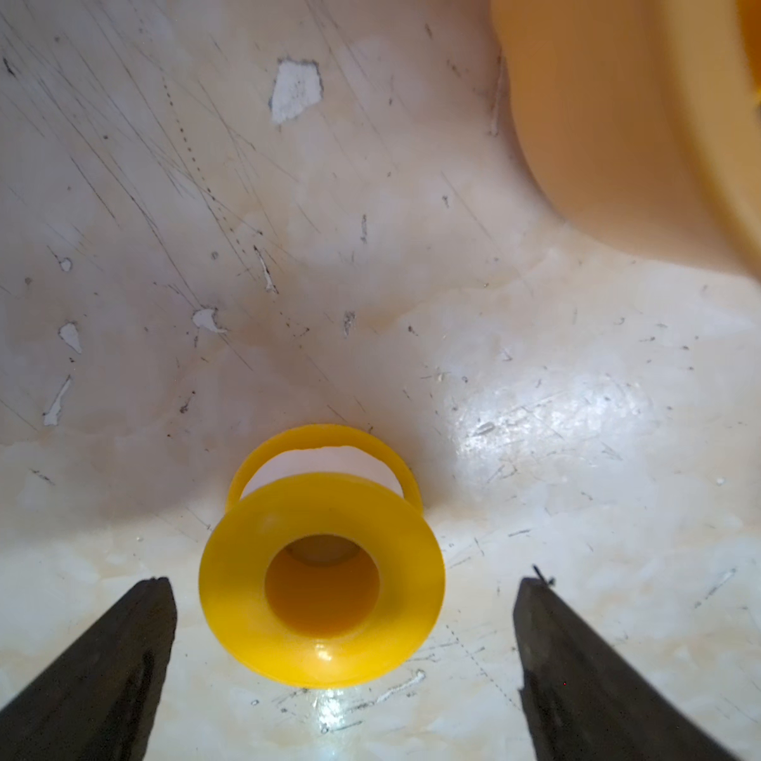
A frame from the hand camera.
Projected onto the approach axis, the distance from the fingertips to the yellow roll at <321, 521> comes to 0.7 centimeters.
